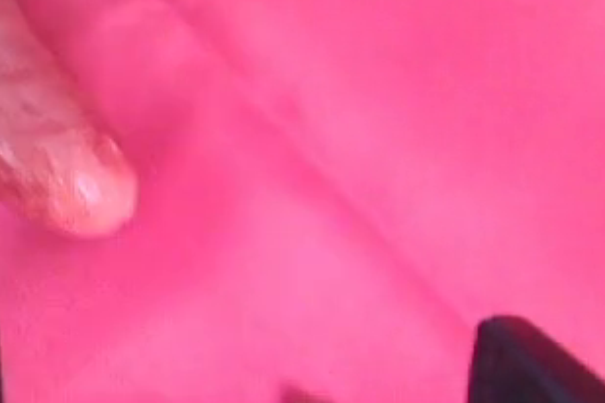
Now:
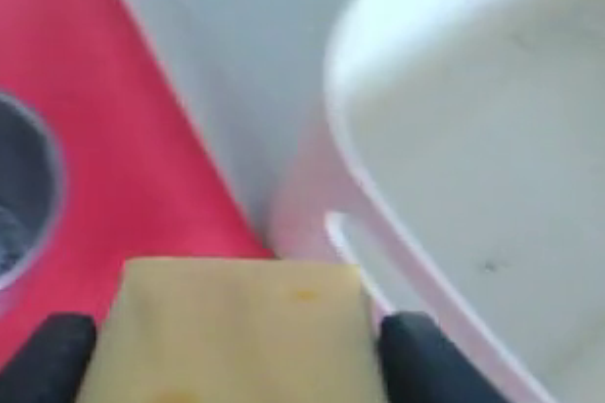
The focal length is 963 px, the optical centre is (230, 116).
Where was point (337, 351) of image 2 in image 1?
moved
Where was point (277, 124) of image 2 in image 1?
out of view
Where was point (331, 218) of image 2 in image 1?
out of view
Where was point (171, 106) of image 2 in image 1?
out of view
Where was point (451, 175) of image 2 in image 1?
out of view
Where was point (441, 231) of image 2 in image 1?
out of view
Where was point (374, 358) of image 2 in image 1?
on the gripper
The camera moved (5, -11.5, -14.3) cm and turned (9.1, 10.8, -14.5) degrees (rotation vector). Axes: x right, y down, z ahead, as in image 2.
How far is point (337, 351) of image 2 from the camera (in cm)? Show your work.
Match in image 1: it moved, so can't triangulate
Depth by eye ≈ 10.9 cm
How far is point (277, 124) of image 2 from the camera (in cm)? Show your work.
Match in image 1: out of view, so can't triangulate
Depth by eye ≈ 42.8 cm
